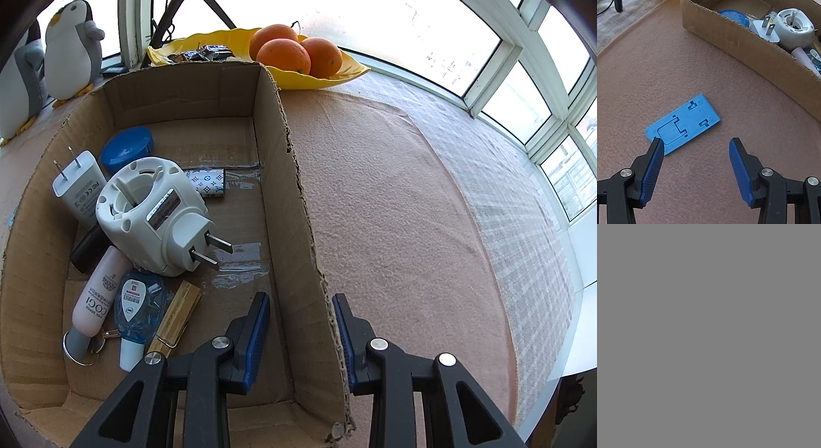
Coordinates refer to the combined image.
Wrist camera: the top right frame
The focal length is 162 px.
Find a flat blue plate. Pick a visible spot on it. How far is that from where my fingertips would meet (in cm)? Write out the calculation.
Where the fingertips would meet: pixel (696, 142), depth ≈ 13.1 cm
Flat blue plate: pixel (683, 122), depth ≈ 16.8 cm
Forward = object depth - fingertip depth = 16.8 - 13.1 = 3.7 cm
Right of the fingertips ≈ -1.4 cm
Down from the fingertips ≈ -1.1 cm
Straight-line distance = √(forward² + right² + down²) = √(3.7² + (-1.4)² + (-1.1)²) = 4.1 cm
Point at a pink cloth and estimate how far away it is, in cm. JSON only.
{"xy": [621, 88], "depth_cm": 19.2}
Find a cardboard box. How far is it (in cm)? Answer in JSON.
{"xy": [752, 51], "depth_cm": 16.0}
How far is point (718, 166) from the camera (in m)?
0.156
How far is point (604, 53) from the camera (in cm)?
21.6
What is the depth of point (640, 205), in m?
0.062
